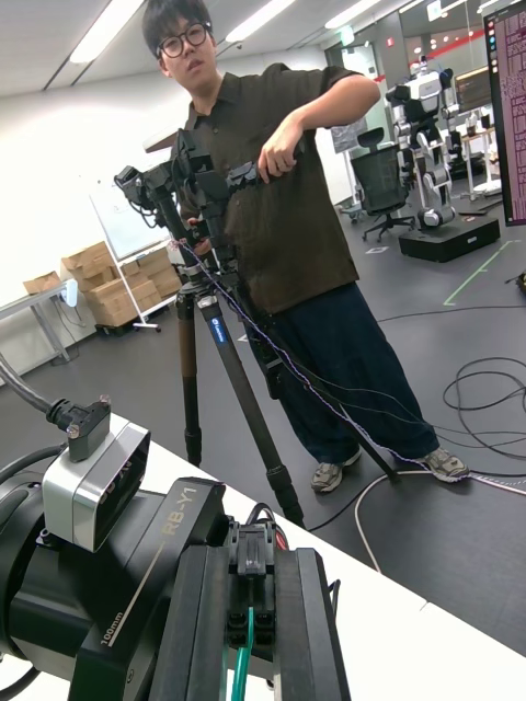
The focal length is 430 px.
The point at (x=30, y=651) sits 19 centimetres from the camera.
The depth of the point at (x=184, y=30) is 99 centimetres.
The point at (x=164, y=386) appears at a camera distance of 329 centimetres.
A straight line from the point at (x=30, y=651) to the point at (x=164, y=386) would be 316 centimetres long.
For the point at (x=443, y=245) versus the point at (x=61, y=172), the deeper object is the point at (x=61, y=172).
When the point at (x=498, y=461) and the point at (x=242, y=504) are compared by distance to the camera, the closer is the point at (x=242, y=504).
